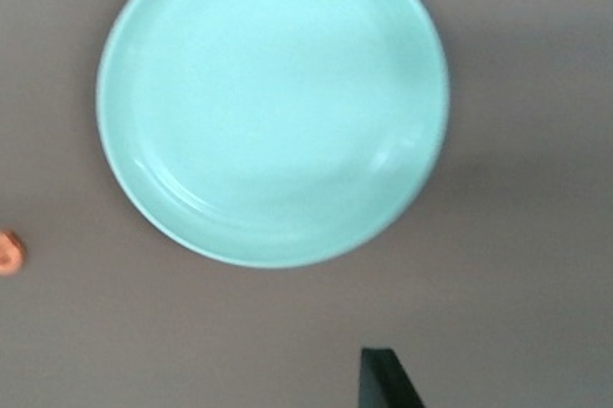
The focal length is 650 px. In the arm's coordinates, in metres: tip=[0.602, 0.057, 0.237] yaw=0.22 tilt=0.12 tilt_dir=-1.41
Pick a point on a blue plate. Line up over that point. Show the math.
Blue plate: pixel (272, 84)
Going straight down, the gripper lands at: (200, 134)
Error right in the image ~ 0.044 m
Error up in the image ~ 0.030 m
Image right, in the arm's axes = (cos(yaw), sin(yaw)) = (cos(0.22), sin(0.22)) = (0.976, 0.218)
Image up, in the arm's axes = (-sin(yaw), cos(yaw)) = (-0.218, 0.976)
Move = error right * image right + error up * image up = 0.044 * (0.976, 0.218) + 0.030 * (-0.218, 0.976) = (0.036, 0.039) m
New position = tip + move = (0.602, 0.057) + (0.036, 0.039) = (0.638, 0.096) m
Distance to move = sqrt(0.036**2 + 0.039**2) = 0.053 m
Already lined up (within 0.02 m)? 0.053 >= 0.02, so no
